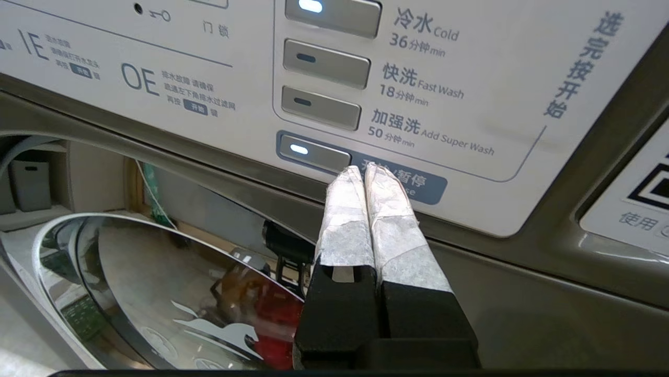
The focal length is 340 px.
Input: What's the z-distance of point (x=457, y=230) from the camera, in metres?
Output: ~0.142 metres
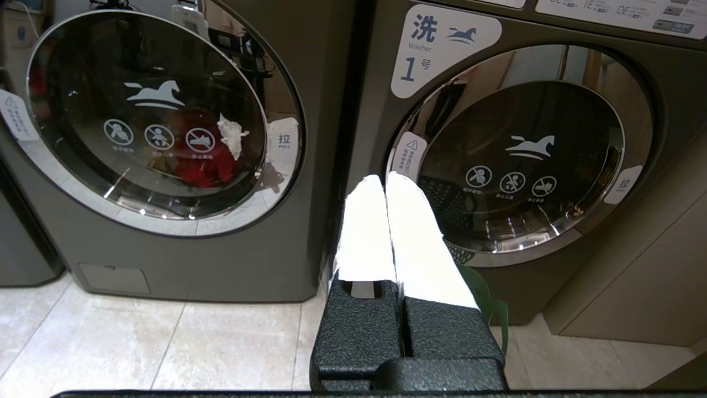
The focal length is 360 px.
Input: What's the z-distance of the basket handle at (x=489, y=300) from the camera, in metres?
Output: ~0.810 metres
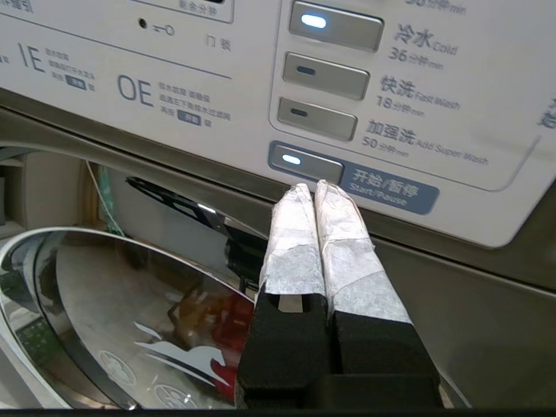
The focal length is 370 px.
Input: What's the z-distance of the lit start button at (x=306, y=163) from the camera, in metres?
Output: ~0.153 metres
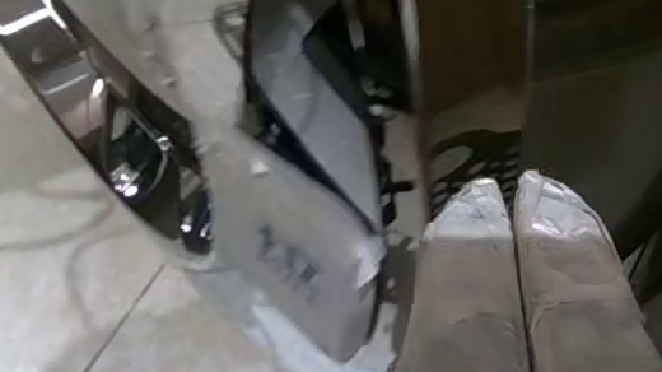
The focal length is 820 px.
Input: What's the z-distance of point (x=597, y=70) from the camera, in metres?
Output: ~0.461 metres
